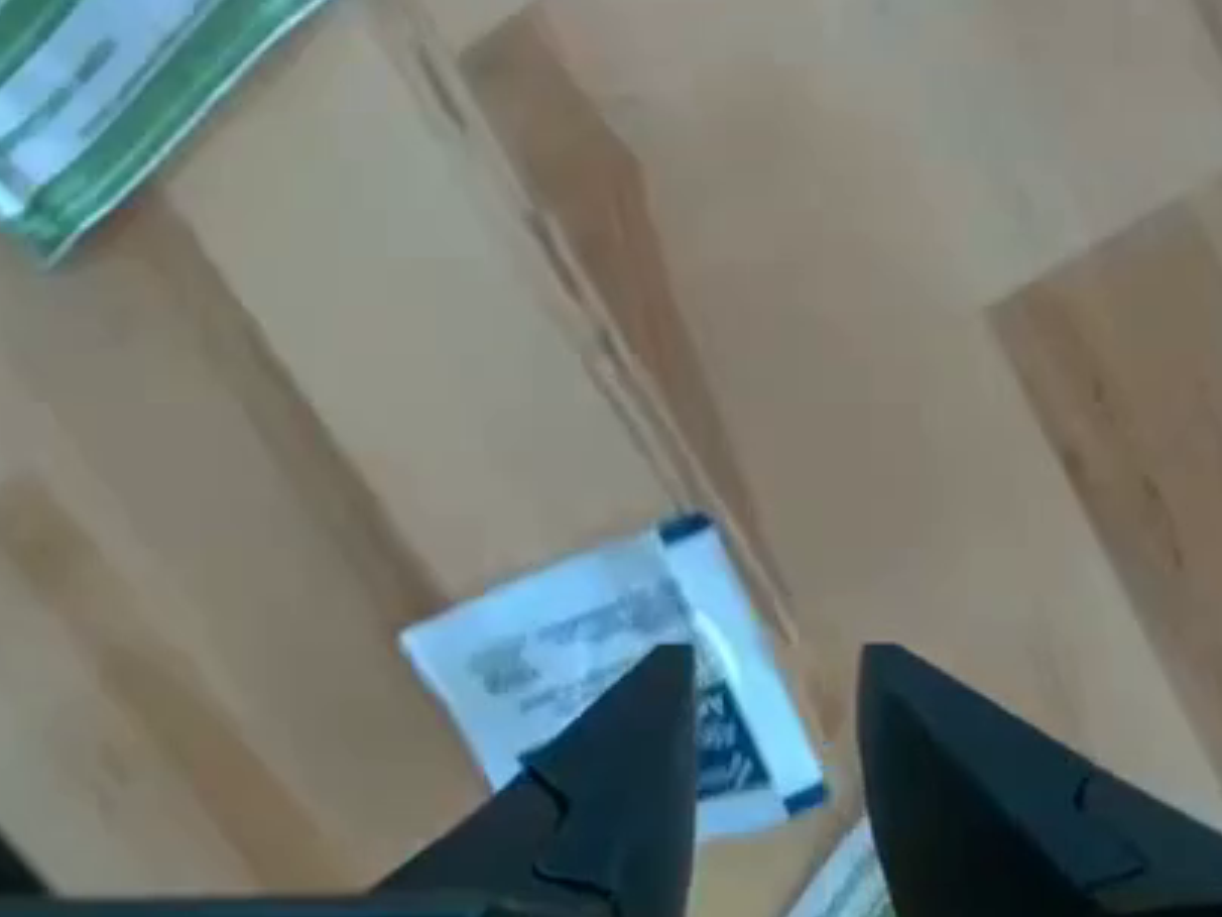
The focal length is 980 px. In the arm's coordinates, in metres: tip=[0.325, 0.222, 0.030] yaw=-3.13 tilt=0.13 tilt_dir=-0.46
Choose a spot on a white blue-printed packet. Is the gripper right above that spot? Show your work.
White blue-printed packet: at (518, 658)
Spot straight below the gripper: (799, 552)
Error right in the image ≈ -0.044 m
Error up in the image ≈ -0.019 m
Image right, in the arm's axes = (cos(yaw), sin(yaw)) = (cos(-3.13), sin(-3.13)) = (-1.000, -0.012)
Image up, in the arm's axes = (-sin(yaw), cos(yaw)) = (0.012, -1.000)
Move = error right · image right + error up · image up = -0.044 · (-1.000, -0.012) + (-0.019) · (0.012, -1.000) = (0.044, 0.020) m
Goal = tip + move = (0.325, 0.222) + (0.044, 0.020) = (0.369, 0.242) m
Length of the move = √(0.044² + 0.020²) = 0.048 m
Lined up (within 0.02 m)? 0.048 ≥ 0.02, so no
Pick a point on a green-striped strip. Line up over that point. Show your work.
Green-striped strip: at (122, 146)
Spot straight below the gripper: (799, 552)
Error right in the image ≈ -0.096 m
Error up in the image ≈ 0.059 m
Image right, in the arm's axes = (cos(yaw), sin(yaw)) = (cos(-3.13), sin(-3.13)) = (-1.000, -0.012)
Image up, in the arm's axes = (-sin(yaw), cos(yaw)) = (0.012, -1.000)
Move = error right · image right + error up · image up = -0.096 · (-1.000, -0.012) + 0.059 · (0.012, -1.000) = (0.097, -0.058) m
Goal = tip + move = (0.325, 0.222) + (0.097, -0.058) = (0.422, 0.164) m
Length of the move = √(0.097² + (-0.058)²) = 0.113 m
Lined up to begin with (within 0.02 m)? 0.113 ≥ 0.02, so no
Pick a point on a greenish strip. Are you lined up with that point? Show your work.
Greenish strip: at (16, 40)
Spot straight below the gripper: (799, 552)
Error right in the image ≈ -0.109 m
Error up in the image ≈ 0.072 m
Image right, in the arm's axes = (cos(yaw), sin(yaw)) = (cos(-3.13), sin(-3.13)) = (-1.000, -0.012)
Image up, in the arm's axes = (-sin(yaw), cos(yaw)) = (0.012, -1.000)
Move = error right · image right + error up · image up = -0.109 · (-1.000, -0.012) + 0.072 · (0.012, -1.000) = (0.110, -0.071) m
Goal = tip + move = (0.325, 0.222) + (0.110, -0.071) = (0.435, 0.151) m
Length of the move = √(0.110² + (-0.071)²) = 0.131 m
Lined up (within 0.02 m)? 0.131 ≥ 0.02, so no
